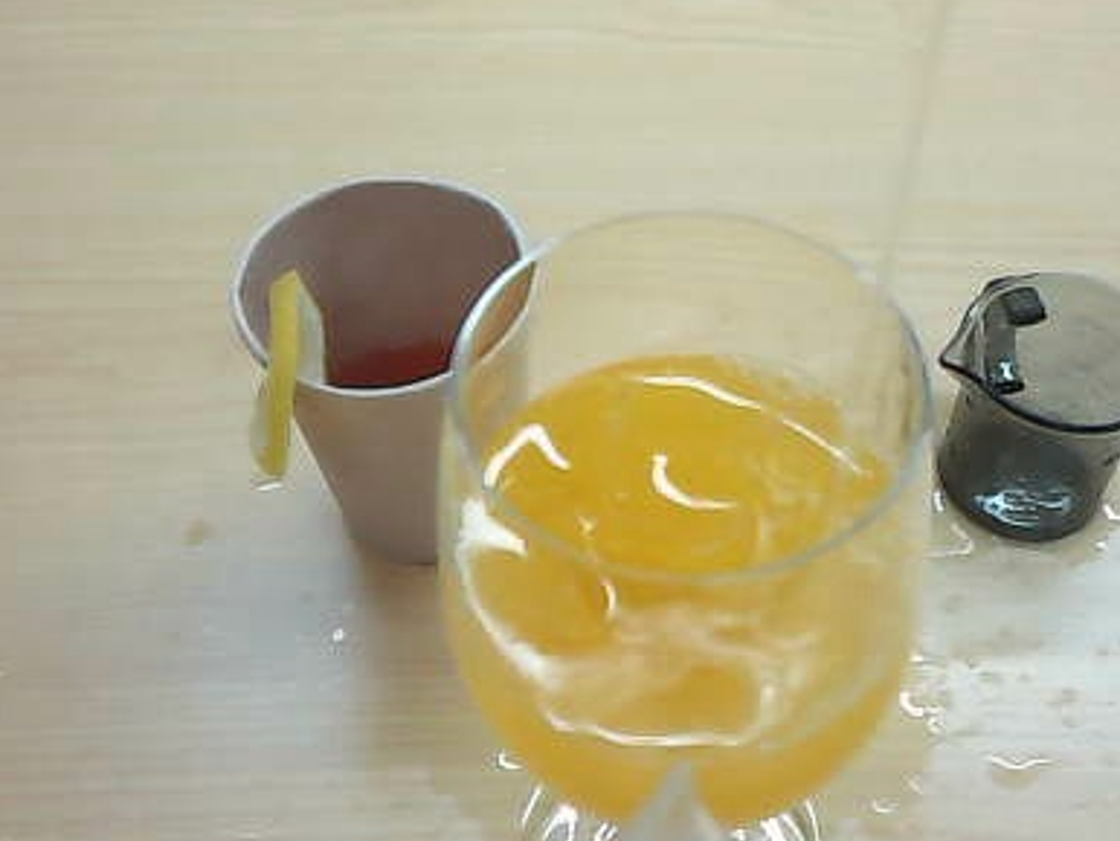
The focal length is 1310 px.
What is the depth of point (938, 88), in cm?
53.1
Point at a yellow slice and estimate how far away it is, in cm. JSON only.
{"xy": [297, 329], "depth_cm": 30.4}
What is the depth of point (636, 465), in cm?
20.7
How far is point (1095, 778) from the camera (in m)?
0.350
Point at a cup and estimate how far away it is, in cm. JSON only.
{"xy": [393, 256], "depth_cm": 36.6}
